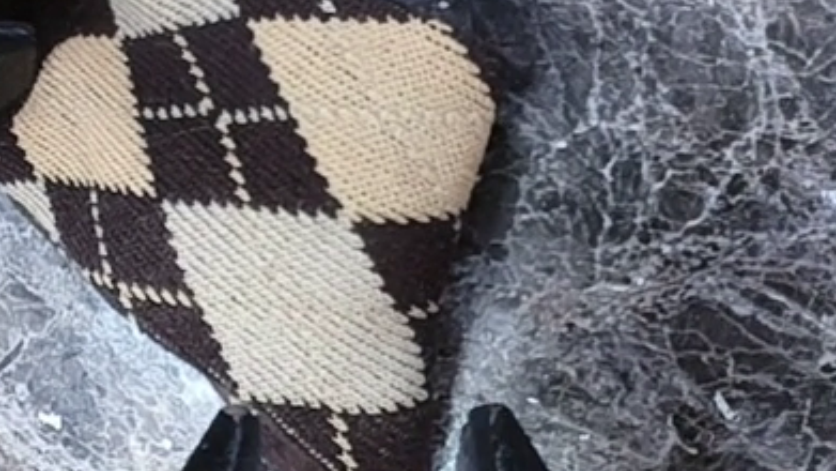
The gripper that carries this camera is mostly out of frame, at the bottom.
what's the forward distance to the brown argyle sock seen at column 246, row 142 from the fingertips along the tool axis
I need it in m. 0.056 meters
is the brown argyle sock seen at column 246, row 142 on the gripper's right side no
